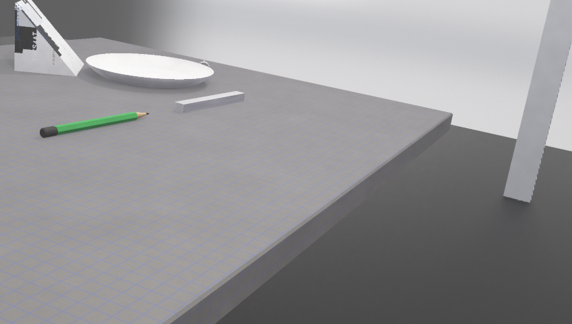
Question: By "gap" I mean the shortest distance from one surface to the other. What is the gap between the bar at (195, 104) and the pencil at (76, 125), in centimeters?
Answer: ~5.2 cm

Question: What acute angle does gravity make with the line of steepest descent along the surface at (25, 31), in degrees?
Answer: ~0 degrees

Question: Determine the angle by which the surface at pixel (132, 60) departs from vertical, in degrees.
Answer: ~51 degrees

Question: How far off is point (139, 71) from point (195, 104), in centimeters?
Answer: ~22.6 cm

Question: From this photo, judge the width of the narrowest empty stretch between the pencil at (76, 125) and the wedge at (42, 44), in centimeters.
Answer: ~21.9 cm

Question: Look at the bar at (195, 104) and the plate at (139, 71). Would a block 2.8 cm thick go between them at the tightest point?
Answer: yes

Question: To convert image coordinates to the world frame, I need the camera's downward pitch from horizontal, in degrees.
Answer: ~17 degrees

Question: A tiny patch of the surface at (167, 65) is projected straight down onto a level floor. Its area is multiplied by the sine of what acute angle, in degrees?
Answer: ~54 degrees

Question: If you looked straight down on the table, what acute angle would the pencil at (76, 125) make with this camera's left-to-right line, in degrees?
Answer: ~58 degrees

